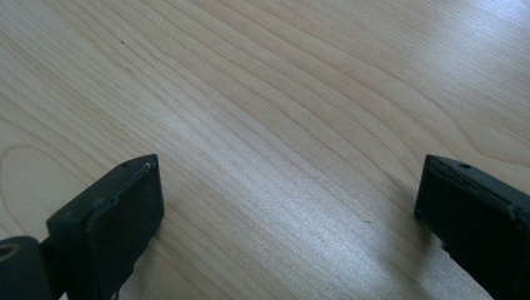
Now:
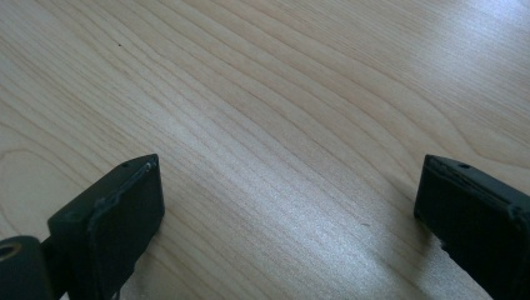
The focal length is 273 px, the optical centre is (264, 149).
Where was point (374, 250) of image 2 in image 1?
[376, 247]
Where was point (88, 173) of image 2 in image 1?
[91, 169]
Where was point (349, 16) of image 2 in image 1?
[351, 15]
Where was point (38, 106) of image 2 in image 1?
[41, 103]
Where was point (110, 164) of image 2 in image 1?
[113, 160]
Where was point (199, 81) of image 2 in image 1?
[202, 79]
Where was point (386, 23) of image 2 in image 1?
[389, 21]
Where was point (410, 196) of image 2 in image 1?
[412, 195]
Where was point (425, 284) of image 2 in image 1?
[426, 281]
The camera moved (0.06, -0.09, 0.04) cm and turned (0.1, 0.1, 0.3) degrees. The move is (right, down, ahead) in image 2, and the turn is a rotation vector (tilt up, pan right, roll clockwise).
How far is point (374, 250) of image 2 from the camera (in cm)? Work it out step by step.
Match in image 1: (376, 247)
Lens distortion: small
Corrected for the turn = (376, 247) rotated by (-0.1, -0.1, -0.3) degrees = (376, 247)
Disparity in y = 247 - 250 = -3 px, too small to triangulate
Depth: about 9.3 cm
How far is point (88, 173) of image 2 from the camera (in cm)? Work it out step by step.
Match in image 1: (91, 169)
Lens distortion: small
Corrected for the turn = (91, 169) rotated by (-0.1, -0.1, -0.3) degrees = (90, 170)
Disparity in y = 170 - 173 = -3 px, too small to triangulate
Depth: about 10.6 cm
